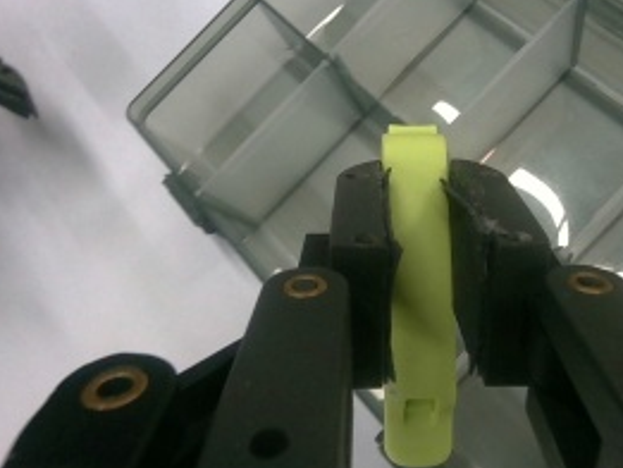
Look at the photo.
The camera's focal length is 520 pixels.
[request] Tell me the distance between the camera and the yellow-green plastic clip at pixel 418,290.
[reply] The camera is 9.6 cm from the yellow-green plastic clip at pixel 418,290.
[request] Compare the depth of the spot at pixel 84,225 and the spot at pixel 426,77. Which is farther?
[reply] The spot at pixel 84,225 is the more distant one.
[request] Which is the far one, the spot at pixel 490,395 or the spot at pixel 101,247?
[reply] I'd go with the spot at pixel 101,247.
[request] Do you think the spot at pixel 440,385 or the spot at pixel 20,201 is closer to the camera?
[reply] The spot at pixel 440,385 is the nearer one.
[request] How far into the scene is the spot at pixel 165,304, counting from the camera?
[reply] Approximately 22.3 cm.
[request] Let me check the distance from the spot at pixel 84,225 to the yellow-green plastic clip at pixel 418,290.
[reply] Around 19.7 cm, point to point.
